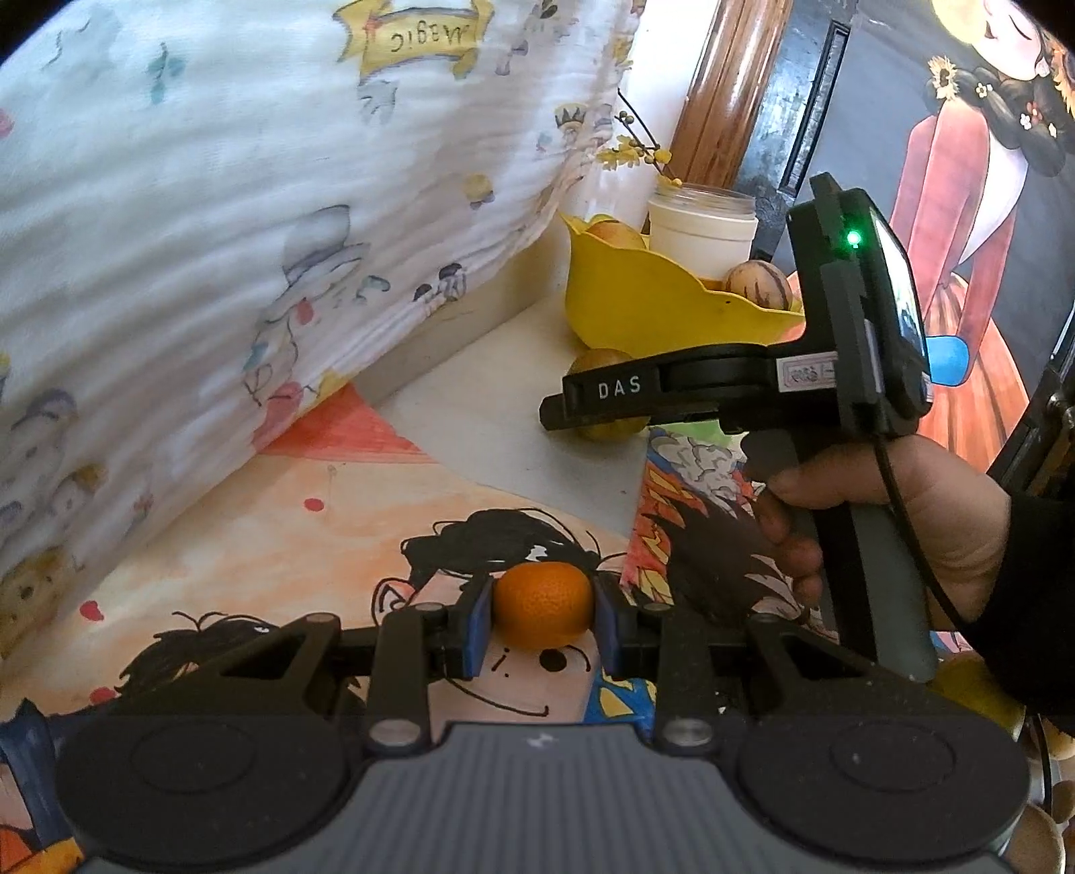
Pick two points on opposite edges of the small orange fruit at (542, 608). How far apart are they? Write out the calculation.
Actual size ≈ 2.5 cm
Edges: (541, 562), (544, 649)
Apparent size = sqrt((544 - 541)^2 + (649 - 562)^2) = 87 px
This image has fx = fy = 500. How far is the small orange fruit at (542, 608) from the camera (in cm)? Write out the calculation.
Distance = focal length * actual size / apparent size = 500 * 2.5 / 87 = 14.4 cm
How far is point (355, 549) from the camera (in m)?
0.166
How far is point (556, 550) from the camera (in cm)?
19.9
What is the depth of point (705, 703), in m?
0.065
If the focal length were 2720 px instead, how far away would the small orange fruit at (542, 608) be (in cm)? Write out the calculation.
Distance = focal length * actual size / apparent size = 2720 * 2.5 / 87 = 78.2 cm
